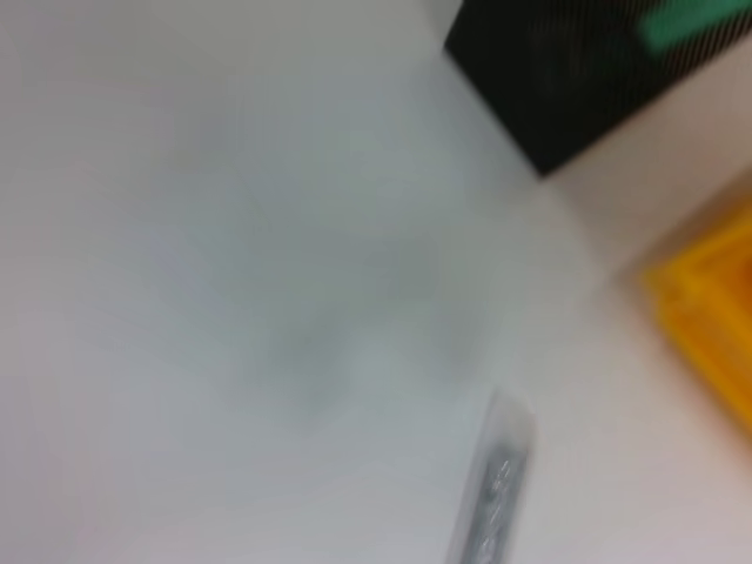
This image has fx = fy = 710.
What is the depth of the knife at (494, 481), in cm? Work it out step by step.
Actual size: about 2.1 cm
Edge pixels: (468, 475), (521, 489)
Apparent size = sqrt((521 - 468)^2 + (489 - 475)^2) = 55 px
Depth = focal length * actual size / apparent size = 710 * 2.1 / 55 = 27.1 cm
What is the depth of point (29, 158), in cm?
27.1
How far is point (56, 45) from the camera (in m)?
0.277
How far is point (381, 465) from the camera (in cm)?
27.4
